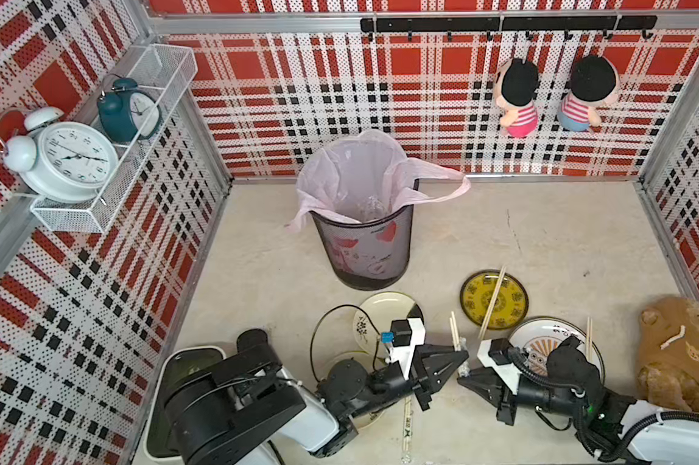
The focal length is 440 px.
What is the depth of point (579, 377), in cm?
62.1
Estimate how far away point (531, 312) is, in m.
0.956
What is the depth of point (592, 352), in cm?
88.6
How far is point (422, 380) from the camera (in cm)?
66.8
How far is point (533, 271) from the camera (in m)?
1.052
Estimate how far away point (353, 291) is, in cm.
102.8
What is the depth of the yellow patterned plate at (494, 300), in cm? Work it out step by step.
Physical size ≈ 15.3 cm
Edge pixels: (460, 300), (528, 300)
Apparent size = 528 - 460 = 68 px
Depth = focal length * physical size / apparent size = 440 * 15.3 / 68 = 99.0 cm
